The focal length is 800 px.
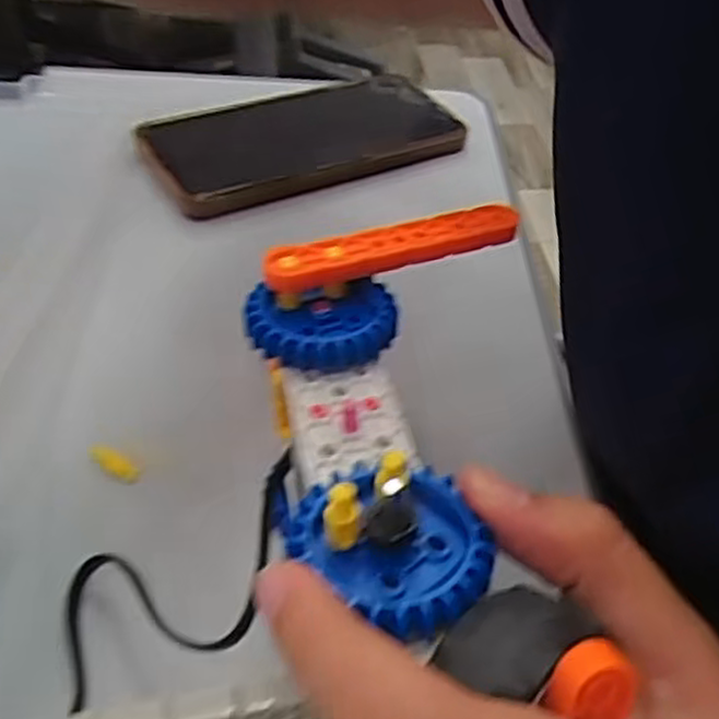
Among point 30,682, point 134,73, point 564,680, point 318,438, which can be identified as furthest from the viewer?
point 134,73

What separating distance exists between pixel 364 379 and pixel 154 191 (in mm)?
215

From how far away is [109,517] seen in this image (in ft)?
0.832

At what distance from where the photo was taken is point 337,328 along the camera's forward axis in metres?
0.208

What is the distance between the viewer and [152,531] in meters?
0.247

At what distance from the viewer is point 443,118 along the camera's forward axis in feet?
1.394

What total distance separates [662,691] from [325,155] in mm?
326

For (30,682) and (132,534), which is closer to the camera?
(30,682)

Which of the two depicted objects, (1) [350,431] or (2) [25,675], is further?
(2) [25,675]

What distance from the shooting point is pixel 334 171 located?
0.391 meters

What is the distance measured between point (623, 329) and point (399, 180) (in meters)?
0.202

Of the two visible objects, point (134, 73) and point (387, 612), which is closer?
point (387, 612)

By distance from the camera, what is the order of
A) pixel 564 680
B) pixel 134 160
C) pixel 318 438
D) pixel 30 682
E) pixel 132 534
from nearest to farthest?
pixel 564 680 → pixel 318 438 → pixel 30 682 → pixel 132 534 → pixel 134 160

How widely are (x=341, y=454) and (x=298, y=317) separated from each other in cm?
4.5

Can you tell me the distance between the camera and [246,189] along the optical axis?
372mm

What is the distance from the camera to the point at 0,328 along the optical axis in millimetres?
290

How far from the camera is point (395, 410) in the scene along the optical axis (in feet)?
0.631

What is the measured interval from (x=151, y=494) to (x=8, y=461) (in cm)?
4.7

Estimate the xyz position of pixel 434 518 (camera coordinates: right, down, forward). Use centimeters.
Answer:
(1.5, 3.2, 16.0)

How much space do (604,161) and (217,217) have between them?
206 mm

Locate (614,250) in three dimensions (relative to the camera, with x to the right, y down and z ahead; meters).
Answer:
(0.073, -0.031, 0.225)

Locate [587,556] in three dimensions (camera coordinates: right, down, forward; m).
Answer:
(0.044, 0.038, 0.151)

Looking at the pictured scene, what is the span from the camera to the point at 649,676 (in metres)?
0.151
